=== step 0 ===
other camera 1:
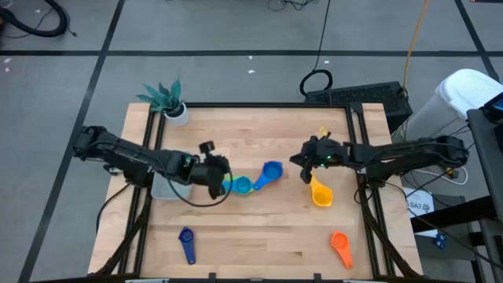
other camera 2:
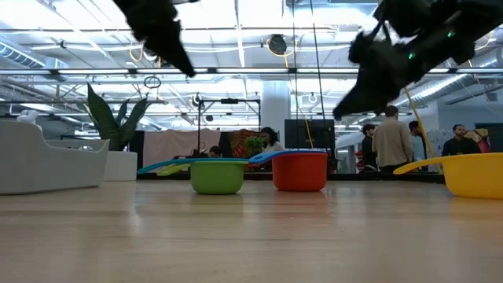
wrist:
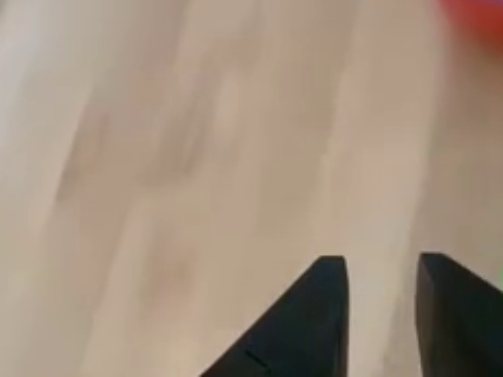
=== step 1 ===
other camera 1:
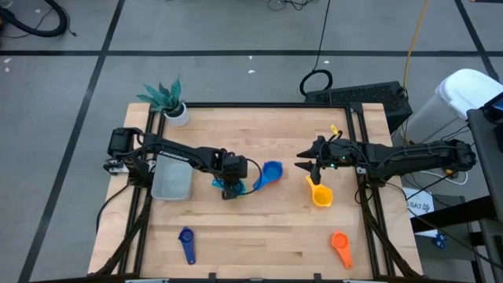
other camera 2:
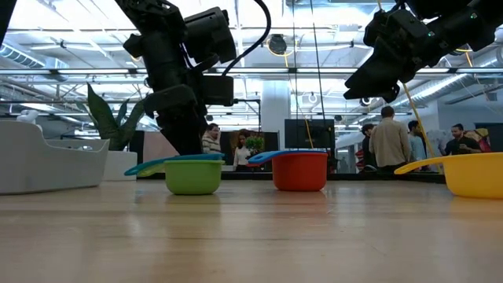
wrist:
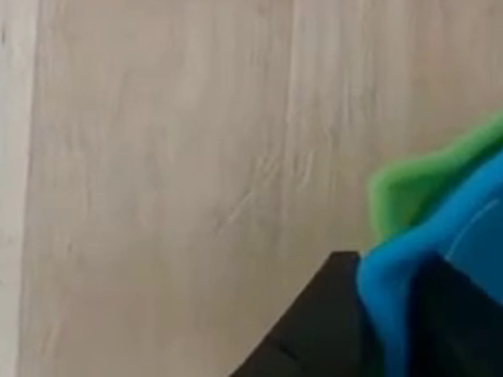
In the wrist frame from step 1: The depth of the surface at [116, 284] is 13.1 cm.
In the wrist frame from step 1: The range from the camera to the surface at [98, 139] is 13.1 cm.
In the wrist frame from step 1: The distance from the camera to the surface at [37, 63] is 13.1 cm.
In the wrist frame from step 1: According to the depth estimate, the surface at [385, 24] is 12.6 cm from the camera.
